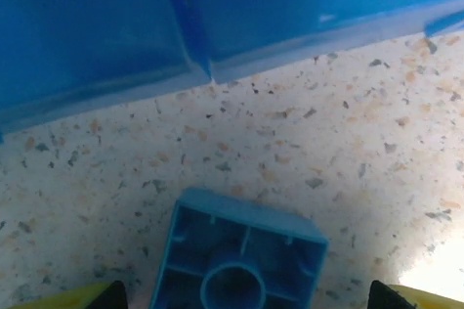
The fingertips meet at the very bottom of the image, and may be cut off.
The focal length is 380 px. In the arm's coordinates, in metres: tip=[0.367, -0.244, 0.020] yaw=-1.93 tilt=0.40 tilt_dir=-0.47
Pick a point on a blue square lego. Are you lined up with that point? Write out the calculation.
Blue square lego: pixel (243, 262)
Spot straight below the gripper: (247, 303)
Offset right in the picture ≈ -0.002 m
Offset up in the picture ≈ 0.015 m
Picture right, in the arm's axes = (cos(yaw), sin(yaw)) = (cos(-1.93), sin(-1.93)) = (-0.352, -0.936)
Picture up, in the arm's axes = (-sin(yaw), cos(yaw)) = (0.936, -0.352)
Move = offset right × picture right + offset up × picture up = -0.002 × (-0.352, -0.936) + 0.015 × (0.936, -0.352) = (0.015, -0.003) m
Goal = tip + move = (0.367, -0.244) + (0.015, -0.003) = (0.382, -0.247) m
Distance to move = √(0.015² + (-0.003)²) = 0.015 m
Lined up (within 0.02 m)? 0.015 < 0.02, so yes
